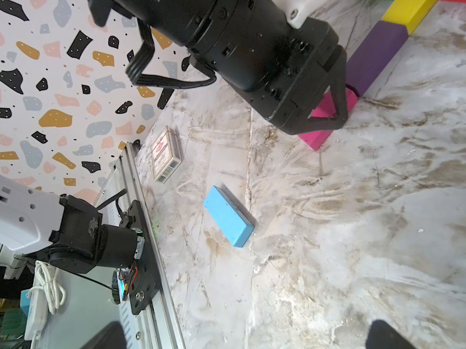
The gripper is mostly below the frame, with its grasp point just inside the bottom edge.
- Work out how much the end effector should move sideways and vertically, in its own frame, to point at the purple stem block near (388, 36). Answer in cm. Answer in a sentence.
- The in-plane displacement from the gripper axis to the purple stem block near (388, 36) amounts to 12.4 cm right and 10.4 cm up.
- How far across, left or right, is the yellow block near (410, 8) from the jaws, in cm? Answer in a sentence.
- To be in line with the yellow block near (410, 8), the fingertips should slide 14.0 cm right.
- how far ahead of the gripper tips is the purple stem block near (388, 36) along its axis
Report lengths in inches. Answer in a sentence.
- The along-axis distance from the fingertips to the purple stem block near (388, 36) works out to 7.8 in.
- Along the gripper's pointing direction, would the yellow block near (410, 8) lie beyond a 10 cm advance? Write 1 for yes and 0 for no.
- 1
